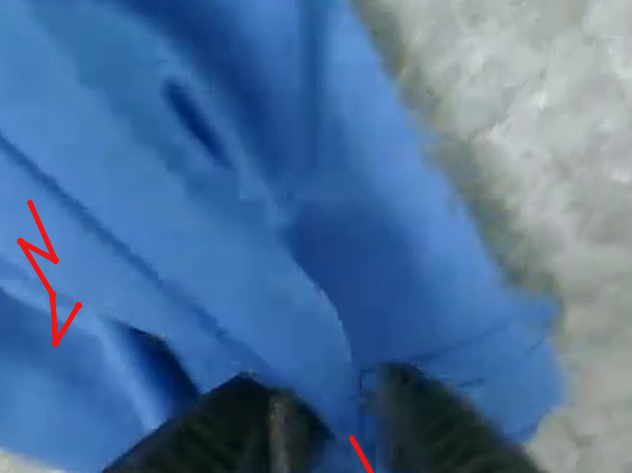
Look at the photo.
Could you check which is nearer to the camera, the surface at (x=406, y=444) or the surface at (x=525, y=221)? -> the surface at (x=406, y=444)
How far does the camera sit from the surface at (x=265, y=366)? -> 0.129 metres
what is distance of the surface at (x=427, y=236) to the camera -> 0.139 metres
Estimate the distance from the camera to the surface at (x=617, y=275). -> 0.156 metres
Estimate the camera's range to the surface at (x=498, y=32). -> 0.138 metres
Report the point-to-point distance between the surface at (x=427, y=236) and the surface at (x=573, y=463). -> 0.075 metres
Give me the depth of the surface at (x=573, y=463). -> 0.175 metres
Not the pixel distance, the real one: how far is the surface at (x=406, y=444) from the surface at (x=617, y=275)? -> 0.072 metres
